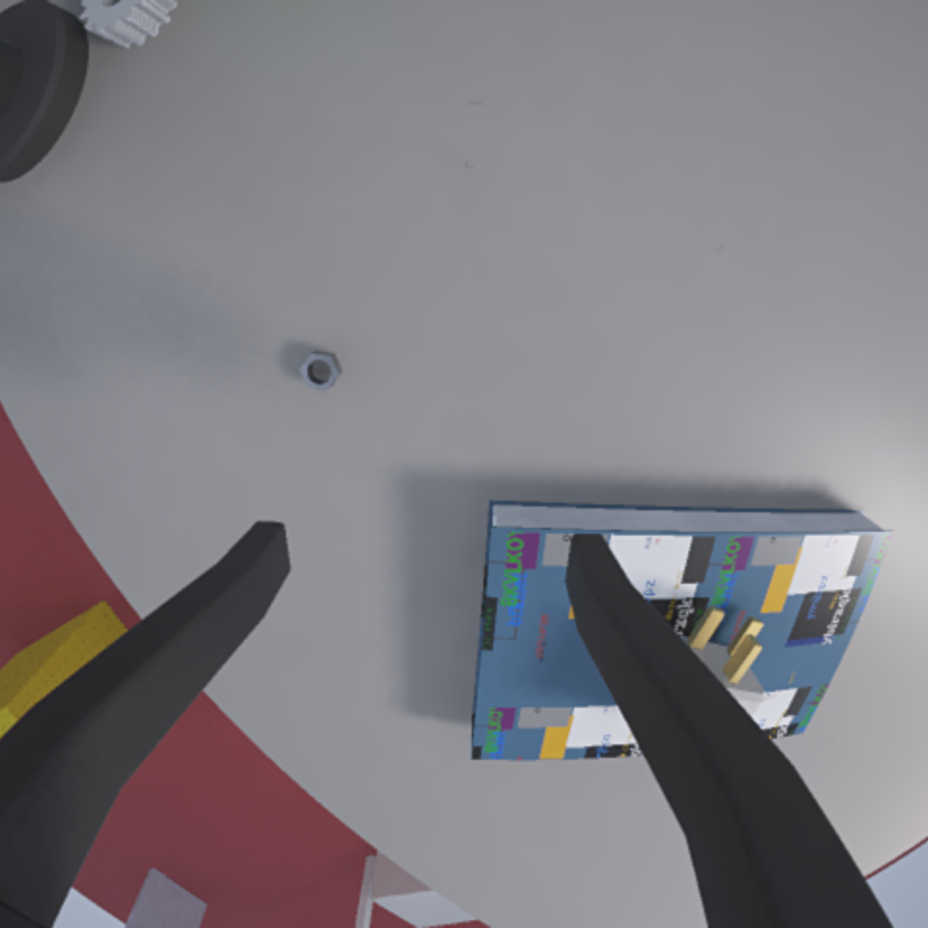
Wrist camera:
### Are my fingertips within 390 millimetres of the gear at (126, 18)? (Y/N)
Y

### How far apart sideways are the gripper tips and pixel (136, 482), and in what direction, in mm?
Left by 137 millimetres

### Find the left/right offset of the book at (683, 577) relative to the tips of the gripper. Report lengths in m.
Right by 0.094 metres

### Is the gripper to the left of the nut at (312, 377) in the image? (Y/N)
N

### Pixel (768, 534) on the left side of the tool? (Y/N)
N

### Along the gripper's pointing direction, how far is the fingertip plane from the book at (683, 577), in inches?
Roughly 2.0 inches

